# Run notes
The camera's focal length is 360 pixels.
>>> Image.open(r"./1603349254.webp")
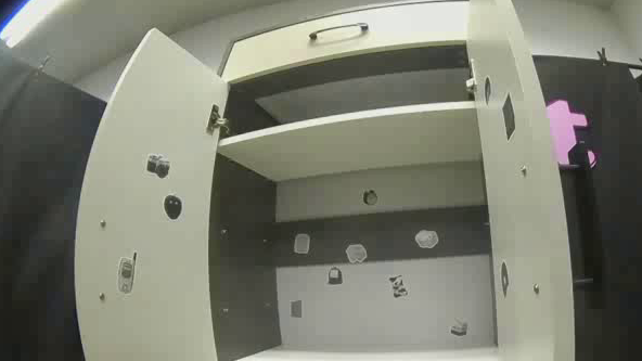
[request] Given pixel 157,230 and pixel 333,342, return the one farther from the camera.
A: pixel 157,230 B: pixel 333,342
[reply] B
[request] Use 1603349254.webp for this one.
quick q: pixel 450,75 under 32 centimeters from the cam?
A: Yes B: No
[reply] B
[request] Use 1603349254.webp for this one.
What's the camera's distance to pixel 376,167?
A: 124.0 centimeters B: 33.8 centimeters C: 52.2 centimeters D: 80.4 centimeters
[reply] D
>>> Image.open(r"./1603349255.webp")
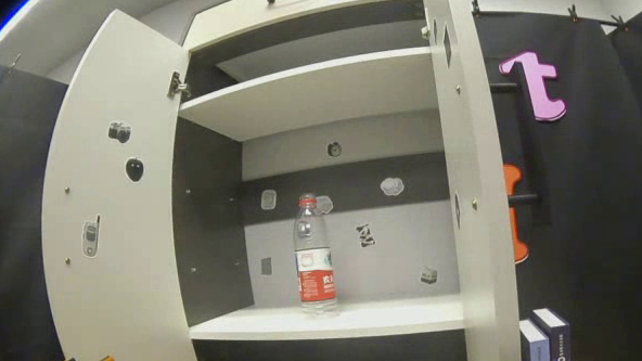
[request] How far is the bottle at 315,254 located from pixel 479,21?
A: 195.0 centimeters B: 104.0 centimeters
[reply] B
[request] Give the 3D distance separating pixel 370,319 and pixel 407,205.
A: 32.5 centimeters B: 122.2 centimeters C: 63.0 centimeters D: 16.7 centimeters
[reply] A
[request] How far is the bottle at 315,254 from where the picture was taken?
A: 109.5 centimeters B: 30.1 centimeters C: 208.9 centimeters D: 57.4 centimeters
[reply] D
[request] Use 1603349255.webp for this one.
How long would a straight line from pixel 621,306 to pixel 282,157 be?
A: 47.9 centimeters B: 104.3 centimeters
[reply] B
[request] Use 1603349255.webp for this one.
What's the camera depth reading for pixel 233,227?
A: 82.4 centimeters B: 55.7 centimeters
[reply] A
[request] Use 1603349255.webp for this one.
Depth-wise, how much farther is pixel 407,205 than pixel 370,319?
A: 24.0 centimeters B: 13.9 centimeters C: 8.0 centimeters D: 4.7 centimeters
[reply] A
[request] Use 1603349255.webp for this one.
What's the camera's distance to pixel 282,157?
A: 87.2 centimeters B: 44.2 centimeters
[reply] A
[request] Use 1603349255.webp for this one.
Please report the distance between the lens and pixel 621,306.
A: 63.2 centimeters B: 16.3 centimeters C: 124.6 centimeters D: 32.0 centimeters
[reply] A
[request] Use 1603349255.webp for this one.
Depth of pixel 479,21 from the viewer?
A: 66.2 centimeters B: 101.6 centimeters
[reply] B
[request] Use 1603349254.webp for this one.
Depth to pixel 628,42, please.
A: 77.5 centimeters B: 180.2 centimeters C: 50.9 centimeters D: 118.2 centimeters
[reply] D
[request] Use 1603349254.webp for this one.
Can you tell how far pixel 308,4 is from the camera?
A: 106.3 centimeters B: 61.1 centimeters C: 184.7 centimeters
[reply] C
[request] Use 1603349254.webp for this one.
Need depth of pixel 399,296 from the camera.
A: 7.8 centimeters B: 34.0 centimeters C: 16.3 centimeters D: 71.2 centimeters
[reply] D
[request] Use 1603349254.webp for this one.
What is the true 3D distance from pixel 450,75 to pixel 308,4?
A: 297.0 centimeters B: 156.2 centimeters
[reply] B
